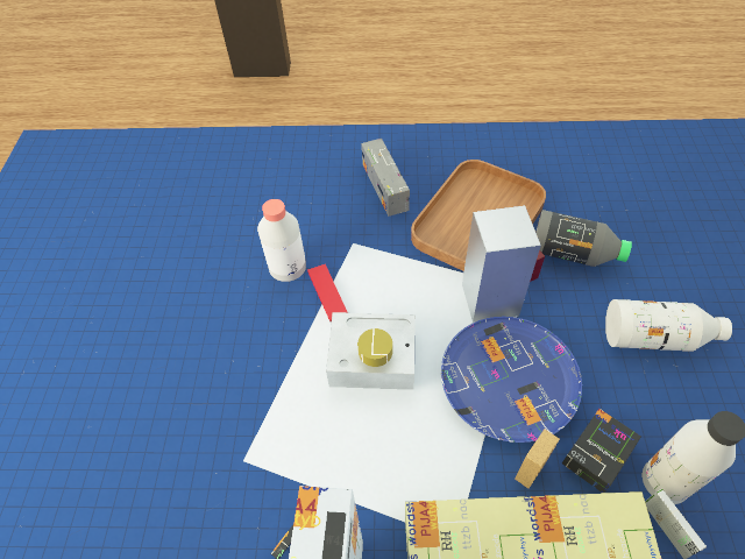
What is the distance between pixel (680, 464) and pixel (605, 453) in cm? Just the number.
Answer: 9
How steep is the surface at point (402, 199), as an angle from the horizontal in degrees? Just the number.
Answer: 90
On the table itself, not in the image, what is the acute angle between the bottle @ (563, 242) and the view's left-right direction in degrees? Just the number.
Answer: 19
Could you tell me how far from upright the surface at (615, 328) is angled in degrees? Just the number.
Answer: 0
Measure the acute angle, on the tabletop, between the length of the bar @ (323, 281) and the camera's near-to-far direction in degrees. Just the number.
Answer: 20
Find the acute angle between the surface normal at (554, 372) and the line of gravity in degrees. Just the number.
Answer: 0
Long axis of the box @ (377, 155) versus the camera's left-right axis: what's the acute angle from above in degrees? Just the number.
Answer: 71
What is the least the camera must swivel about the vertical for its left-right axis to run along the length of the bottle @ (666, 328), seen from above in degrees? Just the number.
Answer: 5
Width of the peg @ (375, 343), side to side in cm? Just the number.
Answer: 4
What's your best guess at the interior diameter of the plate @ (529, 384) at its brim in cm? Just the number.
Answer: 18
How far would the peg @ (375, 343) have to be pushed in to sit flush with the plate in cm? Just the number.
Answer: 2
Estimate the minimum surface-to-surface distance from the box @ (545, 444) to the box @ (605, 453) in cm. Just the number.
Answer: 2
